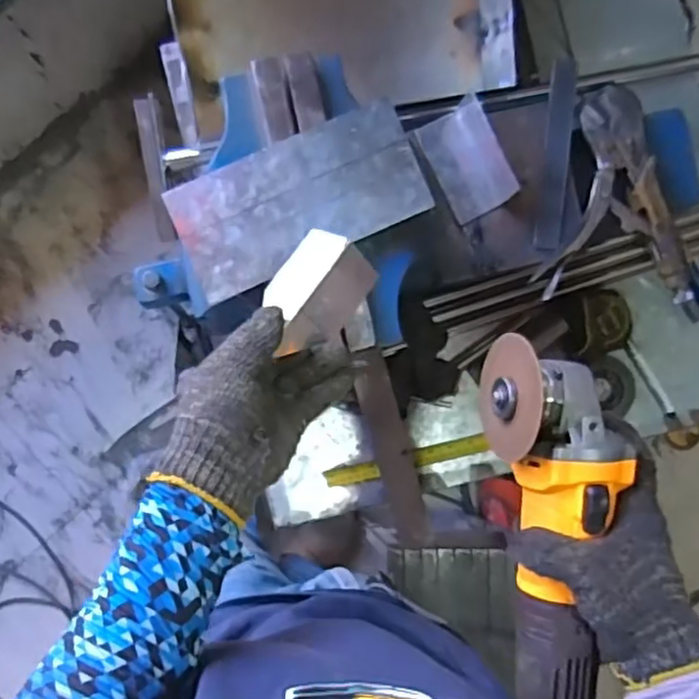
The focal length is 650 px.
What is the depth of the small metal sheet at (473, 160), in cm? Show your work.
Edge pixels: (444, 114), (493, 210)
Actual size ≈ 10.2 cm
Size in pixels = √((493 - 444)² + (210 - 114)²) = 108 px
Depth = focal length · actual size / size in pixels = 650 · 10.2 / 108 = 61.4 cm
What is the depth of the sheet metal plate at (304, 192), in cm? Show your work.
Edge pixels: (182, 252), (411, 152)
Actual size ≈ 20.9 cm
Size in pixels = √((411 - 182)² + (252 - 152)²) = 250 px
Depth = focal length · actual size / size in pixels = 650 · 20.9 / 250 = 54.3 cm
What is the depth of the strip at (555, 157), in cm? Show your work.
Edge pixels: (566, 57), (547, 255)
Actual size ≈ 19.2 cm
Size in pixels = √((566 - 547)² + (255 - 57)²) = 199 px
Depth = focal length · actual size / size in pixels = 650 · 19.2 / 199 = 62.7 cm
